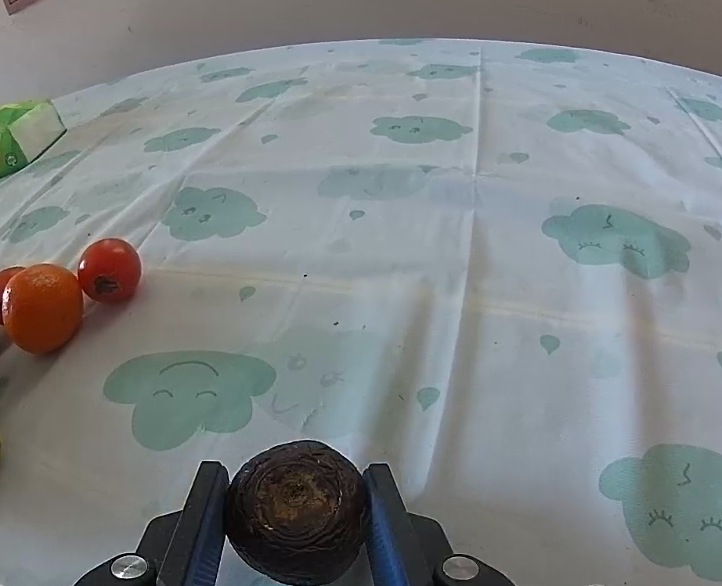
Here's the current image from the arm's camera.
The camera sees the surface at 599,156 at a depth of 10.2 in.
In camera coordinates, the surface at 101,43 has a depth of 31.8 in.
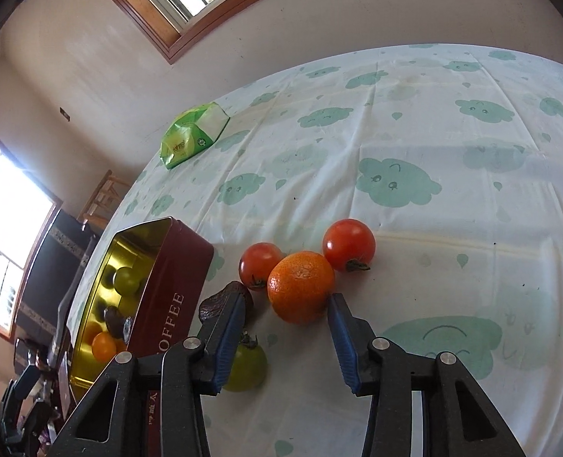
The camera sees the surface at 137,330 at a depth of 5.4 in.
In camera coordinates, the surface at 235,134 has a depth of 14.0 in.
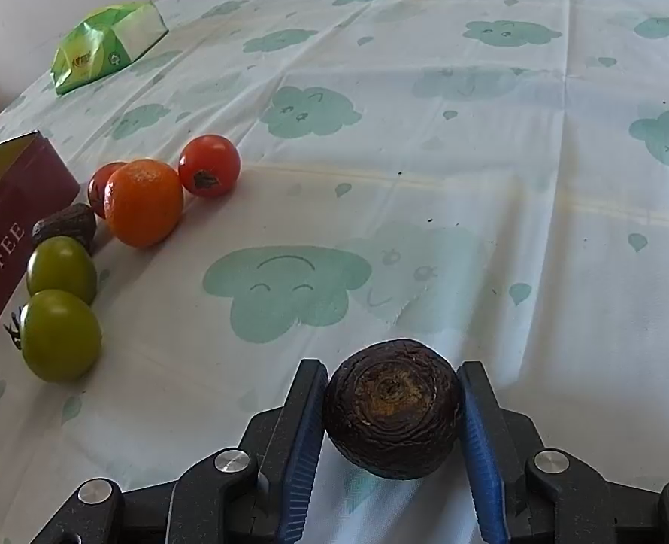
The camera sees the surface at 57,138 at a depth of 14.9 in.
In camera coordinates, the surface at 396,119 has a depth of 8.8 in.
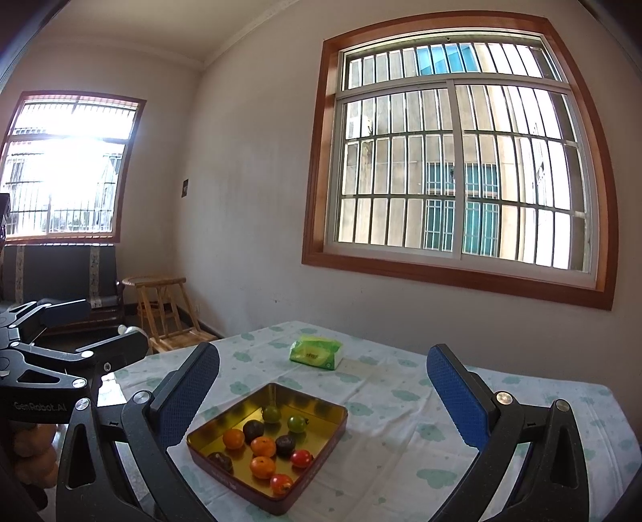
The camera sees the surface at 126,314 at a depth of 84.7 in.
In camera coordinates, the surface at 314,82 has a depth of 49.9 in.
